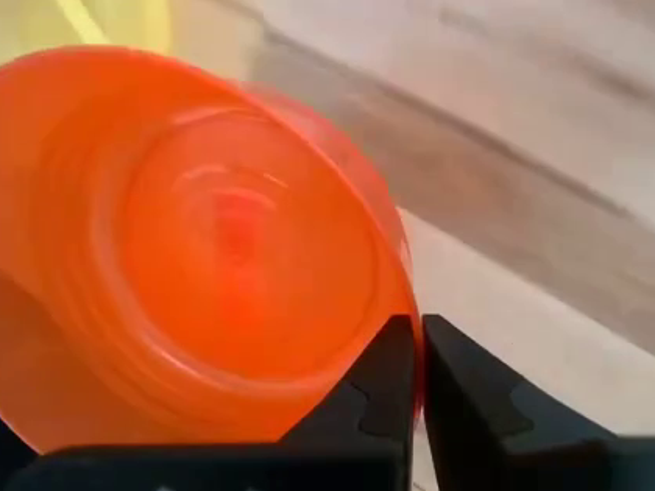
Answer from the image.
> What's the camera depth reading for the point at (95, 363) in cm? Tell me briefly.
The distance from the camera to the point at (95, 363) is 15.0 cm.
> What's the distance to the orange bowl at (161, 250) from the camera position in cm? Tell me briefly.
In camera coordinates, the orange bowl at (161, 250) has a depth of 15.1 cm.
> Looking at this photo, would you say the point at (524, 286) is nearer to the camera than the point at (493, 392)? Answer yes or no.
no
